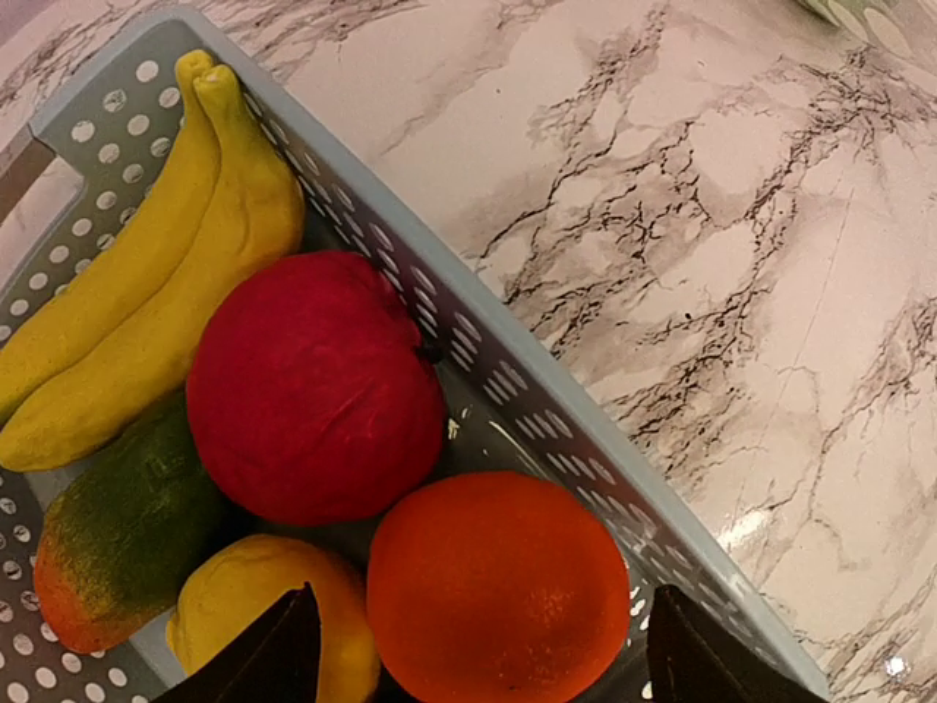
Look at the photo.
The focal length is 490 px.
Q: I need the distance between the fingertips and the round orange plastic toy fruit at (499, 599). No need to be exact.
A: 1 cm.
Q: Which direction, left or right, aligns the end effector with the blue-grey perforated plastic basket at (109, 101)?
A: Left.
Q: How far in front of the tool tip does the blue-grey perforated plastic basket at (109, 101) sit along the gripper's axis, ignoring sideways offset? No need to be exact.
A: 8 cm.
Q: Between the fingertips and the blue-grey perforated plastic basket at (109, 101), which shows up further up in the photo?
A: The blue-grey perforated plastic basket at (109, 101).
